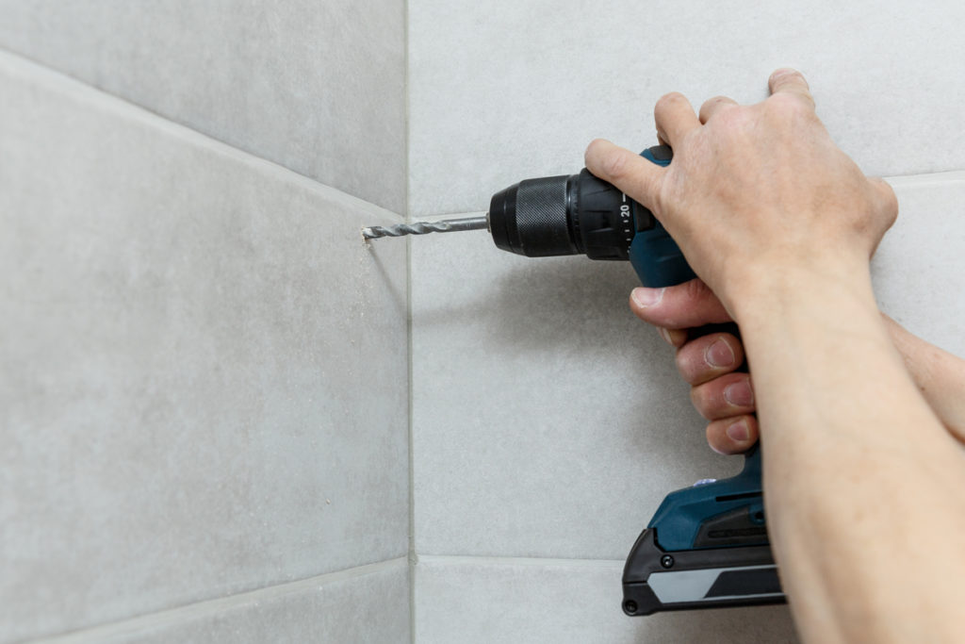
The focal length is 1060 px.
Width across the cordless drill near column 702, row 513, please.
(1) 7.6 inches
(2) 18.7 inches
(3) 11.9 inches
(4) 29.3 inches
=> (1)
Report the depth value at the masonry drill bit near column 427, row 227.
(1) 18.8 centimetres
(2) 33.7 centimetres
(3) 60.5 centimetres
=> (3)
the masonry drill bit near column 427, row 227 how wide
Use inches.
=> 0.3 inches.
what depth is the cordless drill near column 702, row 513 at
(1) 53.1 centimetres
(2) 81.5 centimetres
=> (1)
